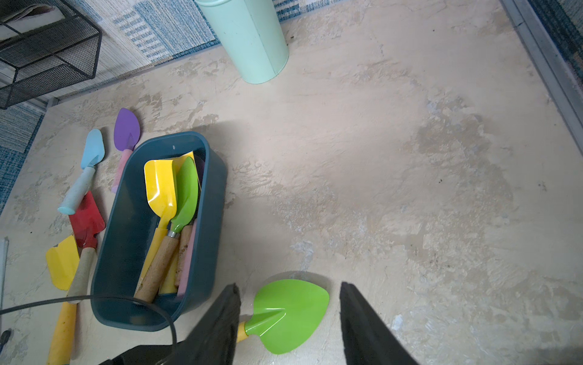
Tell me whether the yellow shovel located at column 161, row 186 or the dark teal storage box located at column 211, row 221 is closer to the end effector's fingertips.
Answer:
the dark teal storage box
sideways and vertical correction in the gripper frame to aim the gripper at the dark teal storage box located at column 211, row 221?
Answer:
left by 108 mm, down by 88 mm
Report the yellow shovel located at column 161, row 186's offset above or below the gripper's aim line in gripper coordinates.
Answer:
down by 62 mm
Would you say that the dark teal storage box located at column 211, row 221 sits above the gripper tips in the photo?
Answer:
yes
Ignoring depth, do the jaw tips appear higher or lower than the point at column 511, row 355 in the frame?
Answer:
higher
